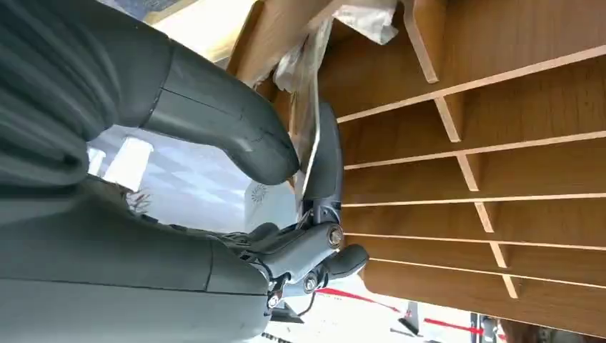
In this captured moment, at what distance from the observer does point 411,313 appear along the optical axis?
3658mm

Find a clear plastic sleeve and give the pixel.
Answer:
(309, 121)

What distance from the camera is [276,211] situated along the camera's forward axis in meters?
1.457

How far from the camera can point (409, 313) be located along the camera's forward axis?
12.054 ft

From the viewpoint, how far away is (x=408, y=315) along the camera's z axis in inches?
143.90
